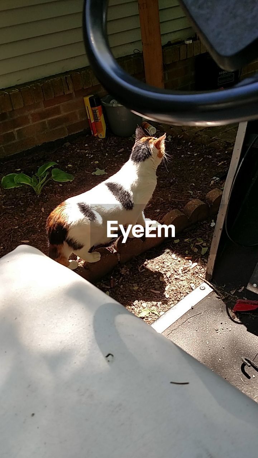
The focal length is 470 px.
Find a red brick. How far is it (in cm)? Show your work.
Position in the image: (25, 110)
Edges: (9, 116), (42, 104)
Size in the image = √((42 - 9)² + (116 - 104)²) = 35 px
Actual size ≈ 19.8 cm
Depth = focal length · actual size / size in the image = 470 · 19.8 / 35 = 265.9 cm
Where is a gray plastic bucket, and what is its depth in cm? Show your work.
Position in the image: (120, 118)
Edges: (102, 98), (133, 133)
Size in the image = √((133 - 102)² + (133 - 98)²) = 47 px
Actual size ≈ 27.7 cm
Depth = focal length · actual size / size in the image = 470 · 27.7 / 47 = 277.0 cm
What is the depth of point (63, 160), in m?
2.631
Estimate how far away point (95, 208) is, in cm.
173.7
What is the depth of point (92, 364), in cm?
98.2
